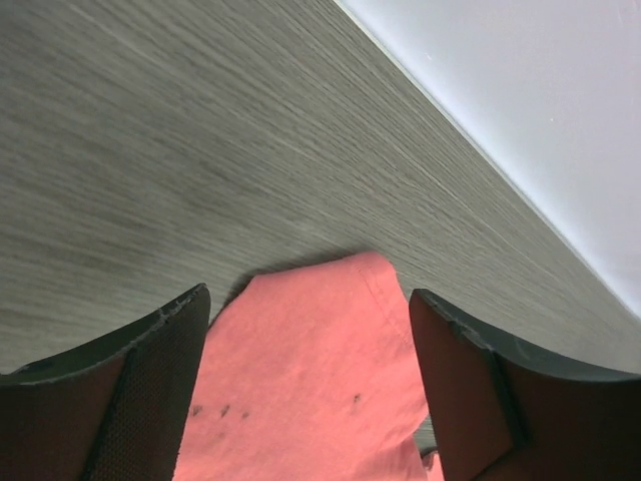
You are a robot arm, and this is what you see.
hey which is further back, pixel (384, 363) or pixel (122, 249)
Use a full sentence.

Of pixel (384, 363) and pixel (122, 249), the more distant from the viewpoint is pixel (384, 363).

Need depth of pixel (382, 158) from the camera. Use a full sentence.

Along the camera's viewing axis, pixel (382, 158) is 24 cm out.

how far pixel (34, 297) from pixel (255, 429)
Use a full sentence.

From pixel (34, 297) to pixel (255, 429) it is 13 cm.

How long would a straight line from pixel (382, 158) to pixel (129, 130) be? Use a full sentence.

Taking depth into account, pixel (382, 158) and pixel (129, 130) are 14 cm apart.

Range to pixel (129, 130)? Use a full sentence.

From the viewpoint of this photo, pixel (129, 130) is 15 cm away.

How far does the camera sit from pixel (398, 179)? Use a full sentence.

The z-distance from the camera to pixel (398, 179) is 25 cm.

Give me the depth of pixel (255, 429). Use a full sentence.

From the lens, pixel (255, 429) is about 21 cm away.

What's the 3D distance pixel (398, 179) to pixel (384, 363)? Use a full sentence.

A straight line from pixel (398, 179) to pixel (384, 363) would be 12 cm long.

